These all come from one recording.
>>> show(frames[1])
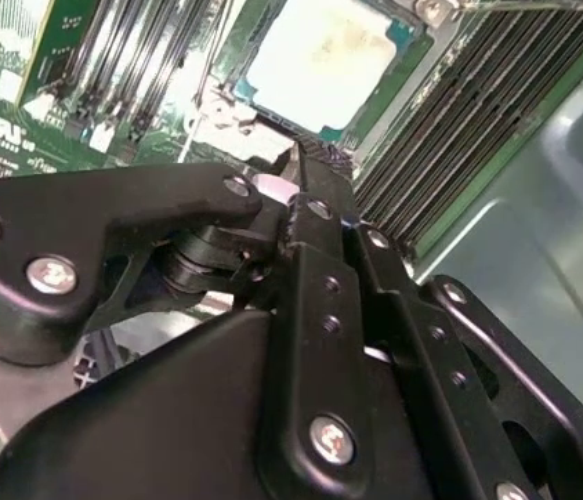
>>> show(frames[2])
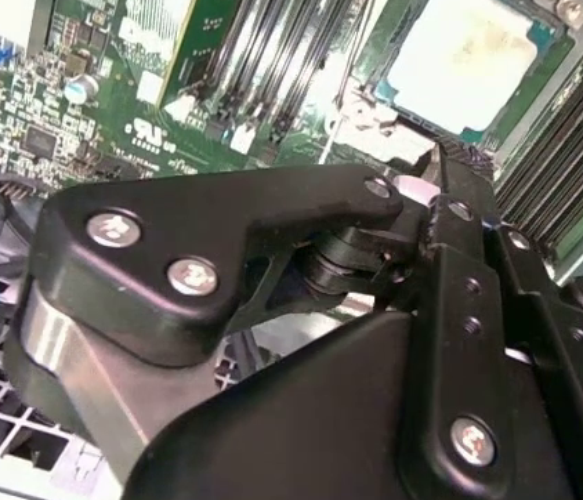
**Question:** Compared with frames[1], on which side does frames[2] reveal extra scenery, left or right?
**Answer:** left

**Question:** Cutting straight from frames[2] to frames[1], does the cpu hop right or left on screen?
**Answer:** left

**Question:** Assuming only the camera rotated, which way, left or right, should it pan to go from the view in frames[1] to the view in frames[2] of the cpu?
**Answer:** left

